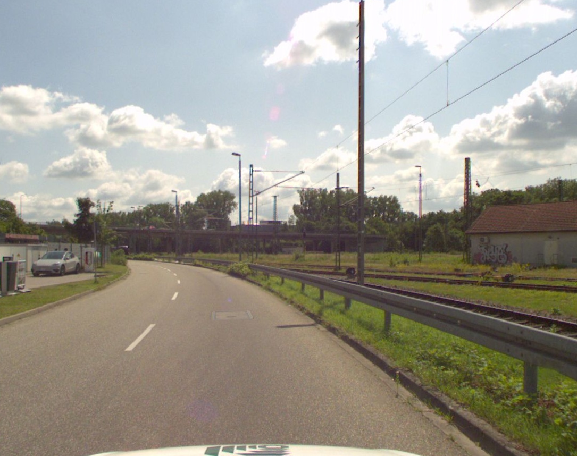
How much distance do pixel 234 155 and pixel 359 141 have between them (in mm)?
29877

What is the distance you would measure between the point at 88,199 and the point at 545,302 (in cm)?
3282

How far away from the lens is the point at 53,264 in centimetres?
3165

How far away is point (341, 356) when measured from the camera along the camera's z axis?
24.5ft

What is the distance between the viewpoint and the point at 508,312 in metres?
14.2

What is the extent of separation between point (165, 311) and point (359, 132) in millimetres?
8626

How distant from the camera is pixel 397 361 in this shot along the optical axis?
6371 millimetres

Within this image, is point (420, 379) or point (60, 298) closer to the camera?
point (420, 379)

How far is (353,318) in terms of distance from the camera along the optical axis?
977 cm

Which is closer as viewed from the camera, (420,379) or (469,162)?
(420,379)

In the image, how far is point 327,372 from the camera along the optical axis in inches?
251

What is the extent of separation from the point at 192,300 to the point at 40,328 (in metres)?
6.38

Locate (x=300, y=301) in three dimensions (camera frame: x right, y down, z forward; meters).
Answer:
(0.23, 1.95, 13.91)

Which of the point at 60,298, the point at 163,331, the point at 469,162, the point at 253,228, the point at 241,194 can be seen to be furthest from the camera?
the point at 469,162

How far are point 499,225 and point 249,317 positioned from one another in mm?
48009

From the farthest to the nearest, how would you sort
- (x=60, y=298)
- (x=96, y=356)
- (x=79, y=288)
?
(x=79, y=288), (x=60, y=298), (x=96, y=356)

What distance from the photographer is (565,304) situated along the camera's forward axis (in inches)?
601

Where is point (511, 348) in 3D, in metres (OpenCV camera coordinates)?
(1.96, 1.07, 4.78)

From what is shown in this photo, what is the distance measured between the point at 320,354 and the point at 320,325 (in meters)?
3.04

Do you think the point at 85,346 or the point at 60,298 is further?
the point at 60,298

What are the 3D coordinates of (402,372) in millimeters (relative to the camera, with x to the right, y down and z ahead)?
(1266, 1647, 6004)

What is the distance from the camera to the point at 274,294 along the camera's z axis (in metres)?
18.0

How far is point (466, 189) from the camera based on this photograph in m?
62.2
